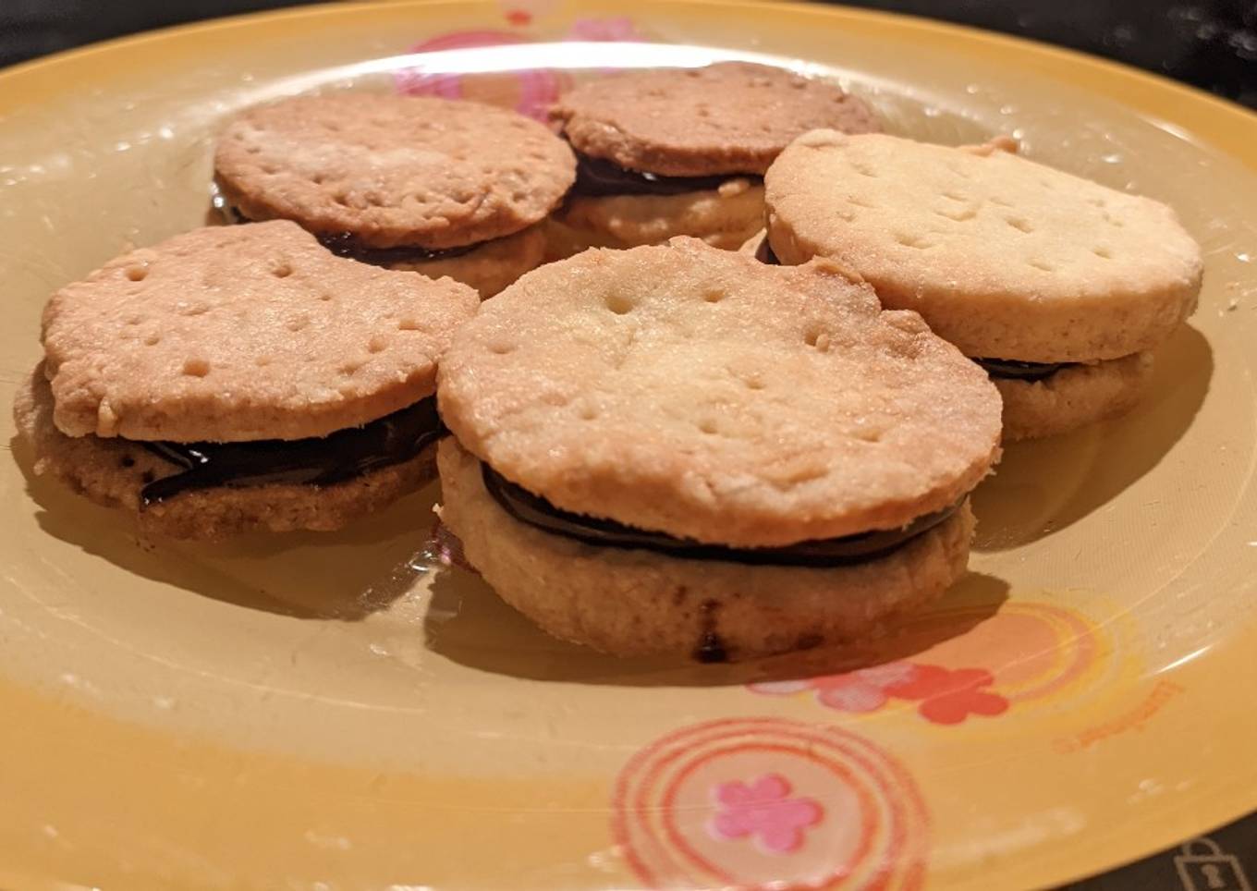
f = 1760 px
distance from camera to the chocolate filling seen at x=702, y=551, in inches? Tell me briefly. Roughly 6.5 inches from the viewpoint.
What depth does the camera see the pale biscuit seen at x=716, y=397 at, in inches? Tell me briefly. I'd say 6.6 inches.
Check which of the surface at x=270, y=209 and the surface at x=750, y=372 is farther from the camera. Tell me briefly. The surface at x=270, y=209 sits farther back.
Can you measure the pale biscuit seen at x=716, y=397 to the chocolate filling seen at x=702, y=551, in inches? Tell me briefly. Roughly 0.6 inches in a straight line.
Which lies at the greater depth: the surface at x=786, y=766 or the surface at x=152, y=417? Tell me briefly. It's the surface at x=152, y=417.
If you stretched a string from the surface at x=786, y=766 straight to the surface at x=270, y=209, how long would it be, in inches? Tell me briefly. Roughly 4.3 inches.
